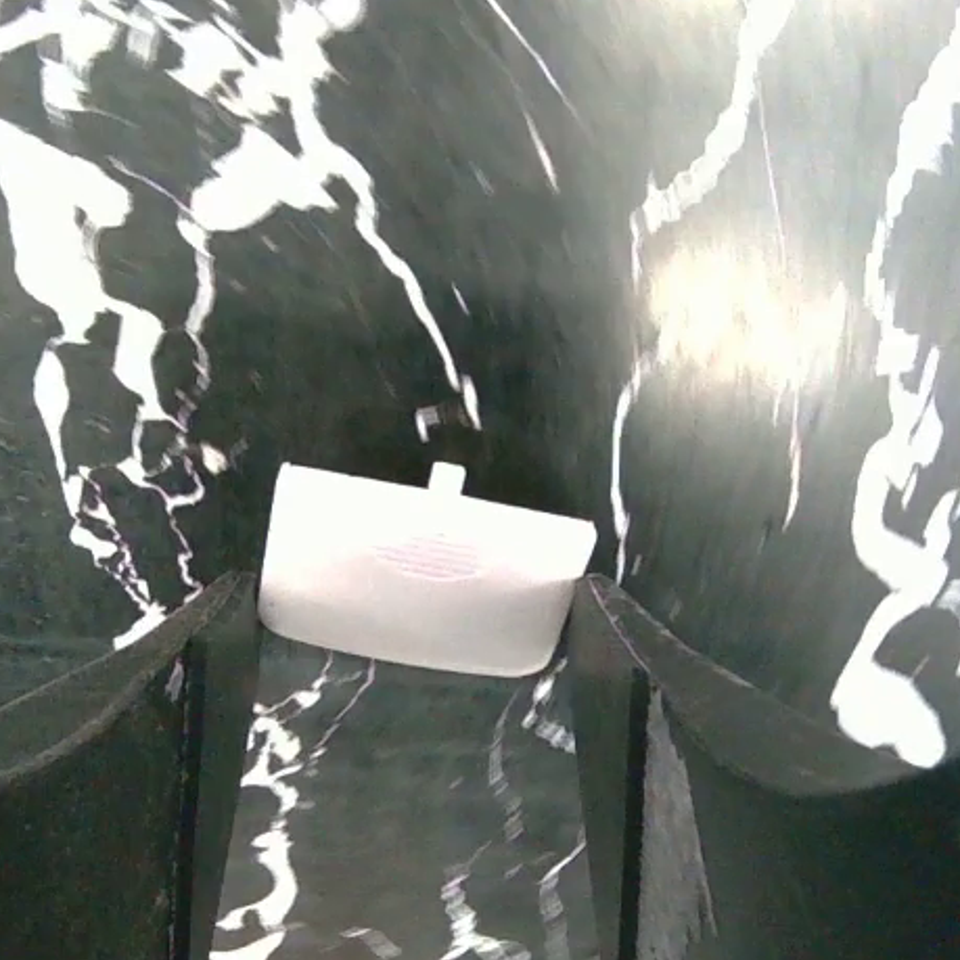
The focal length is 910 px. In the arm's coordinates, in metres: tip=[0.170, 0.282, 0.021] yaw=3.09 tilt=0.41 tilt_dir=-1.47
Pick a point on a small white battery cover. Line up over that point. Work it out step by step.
Small white battery cover: pixel (427, 574)
Going straight down, the gripper lands at: (413, 595)
Error right in the picture ≈ 0.003 m
Error up in the picture ≈ 0.009 m
Picture right, in the arm's axes = (cos(yaw), sin(yaw)) = (cos(3.09), sin(3.09)) = (-0.999, 0.052)
Picture up, in the arm's axes = (-sin(yaw), cos(yaw)) = (-0.052, -0.999)
Move = error right × picture right + error up × picture up = 0.003 × (-0.999, 0.052) + 0.009 × (-0.052, -0.999) = (-0.003, -0.009) m
Target = tip + move = (0.170, 0.282) + (-0.003, -0.009) = (0.167, 0.273) m
Length of the move = √((-0.003)² + (-0.009)²) = 0.009 m
Already lined up (within 0.02 m)? 0.009 < 0.02, so yes
